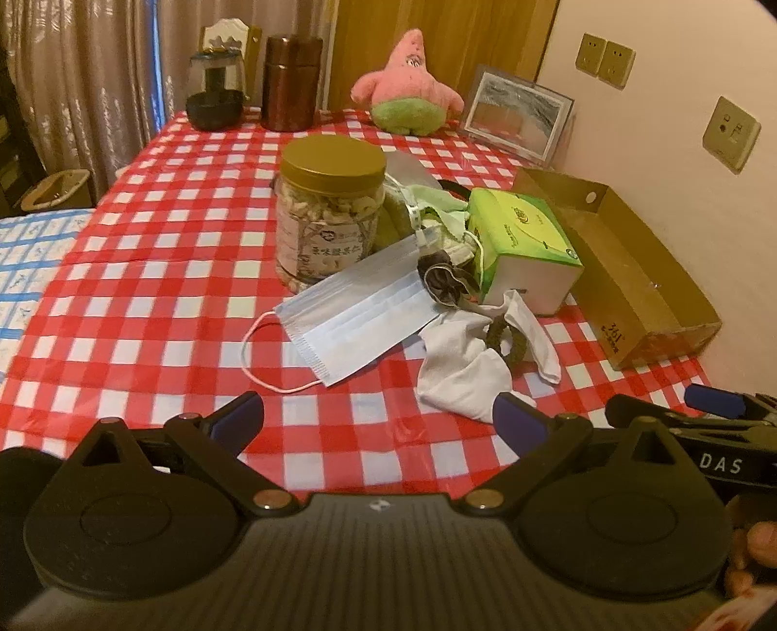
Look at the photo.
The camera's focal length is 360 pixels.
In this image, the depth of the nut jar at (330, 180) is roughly 27cm.
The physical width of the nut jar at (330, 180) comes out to 9cm.
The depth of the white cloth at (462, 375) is 29cm.
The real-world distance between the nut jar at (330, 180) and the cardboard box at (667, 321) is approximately 50cm.
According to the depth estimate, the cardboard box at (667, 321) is 41cm from the camera.
